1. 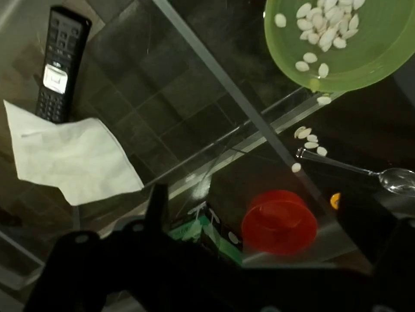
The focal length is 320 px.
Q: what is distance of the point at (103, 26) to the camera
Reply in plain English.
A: The photo places the point at (103, 26) at a depth of 446 mm.
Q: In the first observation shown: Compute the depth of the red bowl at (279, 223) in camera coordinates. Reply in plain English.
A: Relative to the camera, the red bowl at (279, 223) sits at a depth of 569 mm.
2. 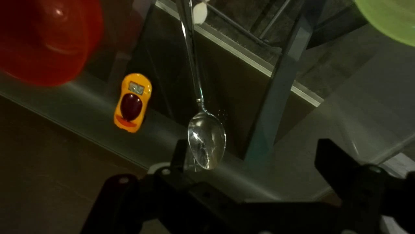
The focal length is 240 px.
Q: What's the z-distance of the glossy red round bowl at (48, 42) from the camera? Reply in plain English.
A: The glossy red round bowl at (48, 42) appears at a camera distance of 237 mm.
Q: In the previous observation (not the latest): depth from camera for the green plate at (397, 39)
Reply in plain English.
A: In camera coordinates, the green plate at (397, 39) has a depth of 382 mm.
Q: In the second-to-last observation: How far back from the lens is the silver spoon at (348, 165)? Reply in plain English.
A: Relative to the camera, the silver spoon at (348, 165) sits at a depth of 505 mm.
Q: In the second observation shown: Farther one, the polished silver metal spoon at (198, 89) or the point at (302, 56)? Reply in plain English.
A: Between the polished silver metal spoon at (198, 89) and the point at (302, 56), the one lying at greater depth is the polished silver metal spoon at (198, 89).
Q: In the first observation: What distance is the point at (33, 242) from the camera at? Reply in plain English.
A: The estimated depth of the point at (33, 242) from the camera is 740 mm.
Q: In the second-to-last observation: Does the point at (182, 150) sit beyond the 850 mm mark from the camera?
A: No.
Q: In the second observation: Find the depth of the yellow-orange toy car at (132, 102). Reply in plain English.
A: The distance between the lens and the yellow-orange toy car at (132, 102) is 248 mm.
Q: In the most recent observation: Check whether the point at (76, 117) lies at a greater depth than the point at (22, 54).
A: Yes.
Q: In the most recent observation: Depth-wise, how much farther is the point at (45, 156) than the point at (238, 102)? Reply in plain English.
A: The range offset of the point at (45, 156) beyond the point at (238, 102) is 47 mm.
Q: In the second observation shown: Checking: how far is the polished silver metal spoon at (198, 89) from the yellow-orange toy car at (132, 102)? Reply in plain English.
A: A straight line from the polished silver metal spoon at (198, 89) to the yellow-orange toy car at (132, 102) would be 70 mm long.
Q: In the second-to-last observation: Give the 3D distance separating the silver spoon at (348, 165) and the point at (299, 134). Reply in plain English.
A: The vector from the silver spoon at (348, 165) to the point at (299, 134) has a length of 96 mm.
